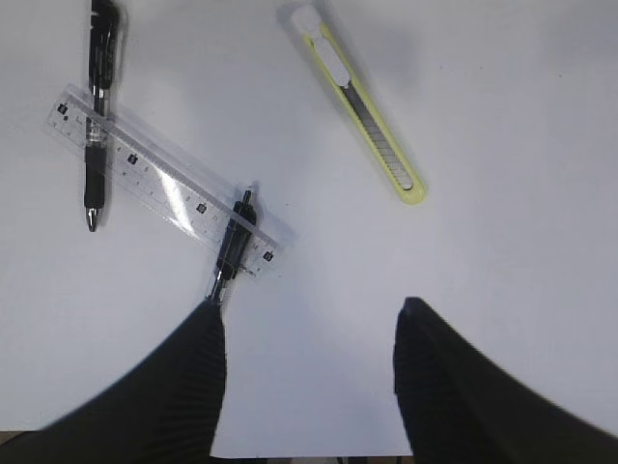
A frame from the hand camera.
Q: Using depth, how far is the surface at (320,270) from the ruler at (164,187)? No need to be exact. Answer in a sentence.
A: The segment joining the surface at (320,270) and the ruler at (164,187) has a length of 4 in.
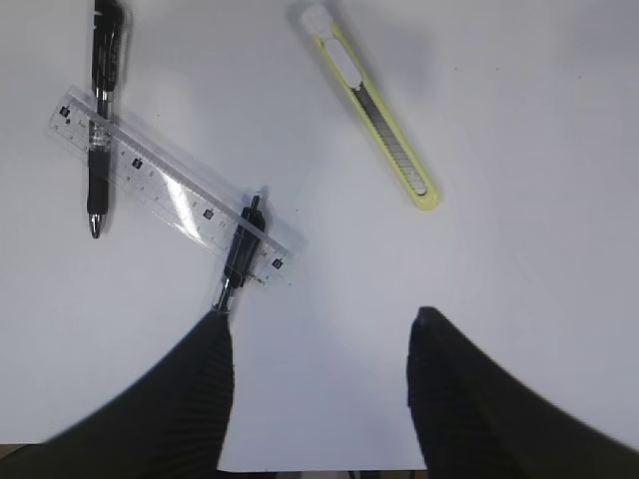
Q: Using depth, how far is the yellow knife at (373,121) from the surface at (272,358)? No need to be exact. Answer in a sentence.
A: The segment joining the yellow knife at (373,121) and the surface at (272,358) has a length of 6 in.
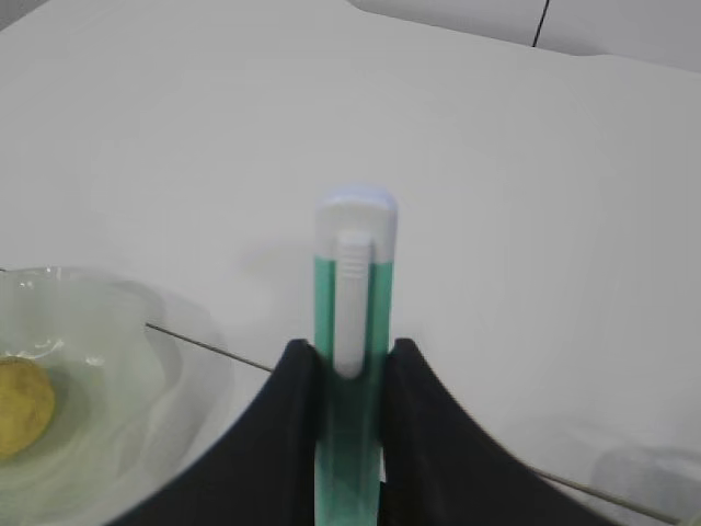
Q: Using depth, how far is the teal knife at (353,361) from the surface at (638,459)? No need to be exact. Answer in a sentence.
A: The segment joining the teal knife at (353,361) and the surface at (638,459) has a length of 15 in.
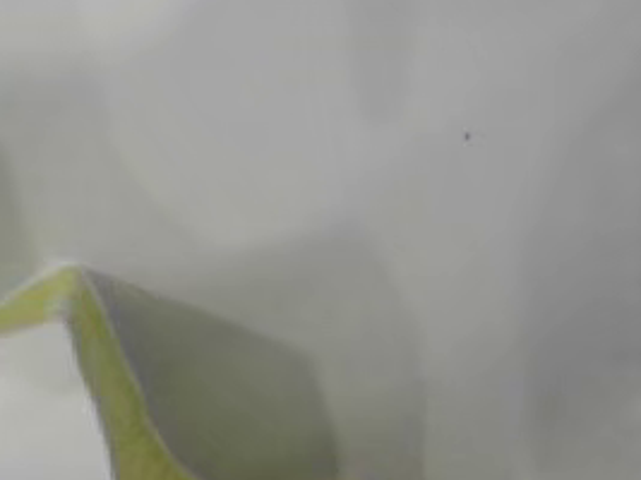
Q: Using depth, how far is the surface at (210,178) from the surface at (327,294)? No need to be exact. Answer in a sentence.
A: The segment joining the surface at (210,178) and the surface at (327,294) has a length of 1 in.
